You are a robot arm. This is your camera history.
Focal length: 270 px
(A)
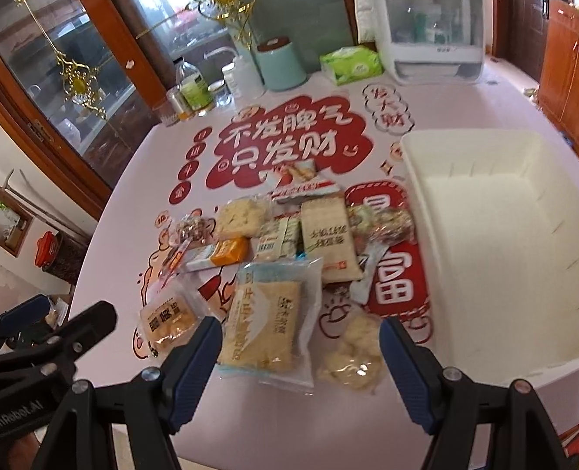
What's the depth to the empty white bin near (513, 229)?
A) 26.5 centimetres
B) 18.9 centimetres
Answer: A
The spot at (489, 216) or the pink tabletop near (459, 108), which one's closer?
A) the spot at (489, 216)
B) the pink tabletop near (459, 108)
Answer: A
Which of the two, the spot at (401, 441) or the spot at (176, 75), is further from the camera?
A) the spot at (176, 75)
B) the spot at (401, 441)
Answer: A
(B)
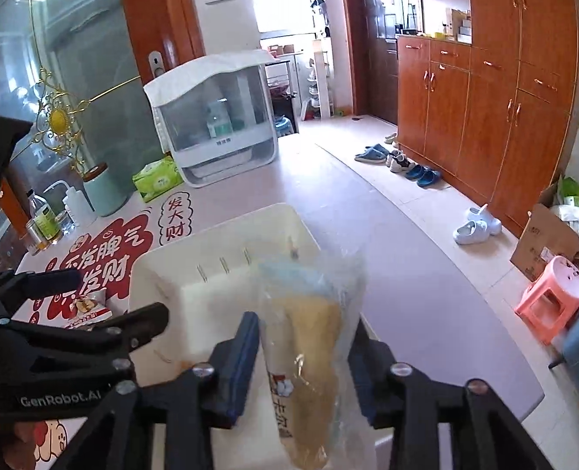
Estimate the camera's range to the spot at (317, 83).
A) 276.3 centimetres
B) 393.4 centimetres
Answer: A
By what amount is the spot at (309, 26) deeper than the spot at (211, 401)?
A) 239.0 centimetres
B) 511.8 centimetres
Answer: A
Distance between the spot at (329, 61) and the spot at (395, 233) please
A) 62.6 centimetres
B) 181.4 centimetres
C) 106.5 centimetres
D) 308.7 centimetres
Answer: D
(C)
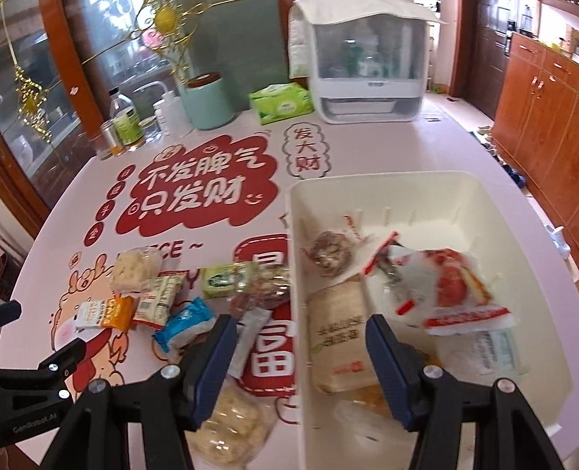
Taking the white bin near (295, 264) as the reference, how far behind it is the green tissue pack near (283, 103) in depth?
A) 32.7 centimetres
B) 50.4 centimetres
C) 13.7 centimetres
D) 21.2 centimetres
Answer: A
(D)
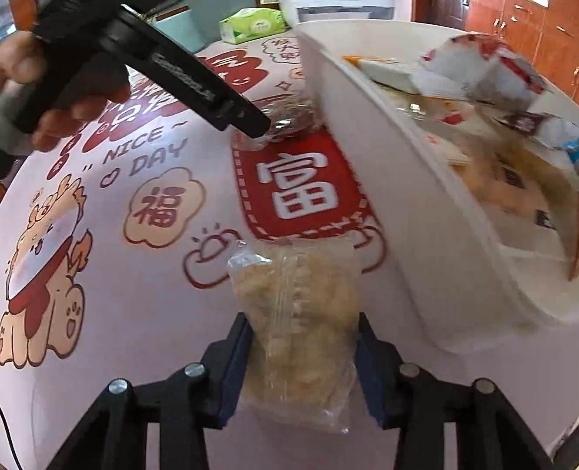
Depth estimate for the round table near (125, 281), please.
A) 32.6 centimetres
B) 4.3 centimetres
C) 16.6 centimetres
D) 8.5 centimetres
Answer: C
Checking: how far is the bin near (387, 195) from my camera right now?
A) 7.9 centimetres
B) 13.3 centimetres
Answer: B
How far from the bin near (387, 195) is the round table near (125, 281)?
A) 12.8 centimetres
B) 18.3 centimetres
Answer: B
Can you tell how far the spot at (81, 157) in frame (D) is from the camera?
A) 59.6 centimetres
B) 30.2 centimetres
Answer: B
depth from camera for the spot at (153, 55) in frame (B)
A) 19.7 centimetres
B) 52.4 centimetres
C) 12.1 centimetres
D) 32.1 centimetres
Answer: B
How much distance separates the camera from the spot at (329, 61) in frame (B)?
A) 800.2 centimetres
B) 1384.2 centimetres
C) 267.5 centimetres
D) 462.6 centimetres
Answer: C
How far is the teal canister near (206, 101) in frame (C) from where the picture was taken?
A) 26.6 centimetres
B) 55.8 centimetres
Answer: B
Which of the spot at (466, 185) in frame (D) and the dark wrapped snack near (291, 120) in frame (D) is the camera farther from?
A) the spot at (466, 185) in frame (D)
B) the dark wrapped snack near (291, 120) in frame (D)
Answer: B
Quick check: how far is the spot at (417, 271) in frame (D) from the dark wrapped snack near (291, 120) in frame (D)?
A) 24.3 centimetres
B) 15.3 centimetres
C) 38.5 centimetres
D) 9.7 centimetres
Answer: B
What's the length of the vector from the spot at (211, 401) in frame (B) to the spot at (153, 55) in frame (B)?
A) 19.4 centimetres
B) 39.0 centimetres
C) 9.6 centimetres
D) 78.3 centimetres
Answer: D
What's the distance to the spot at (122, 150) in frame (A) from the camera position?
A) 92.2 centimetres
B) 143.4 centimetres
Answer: B
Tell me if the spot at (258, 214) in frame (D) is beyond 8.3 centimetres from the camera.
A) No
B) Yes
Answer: B
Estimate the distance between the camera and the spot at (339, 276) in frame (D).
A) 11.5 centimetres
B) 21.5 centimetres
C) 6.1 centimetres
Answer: A
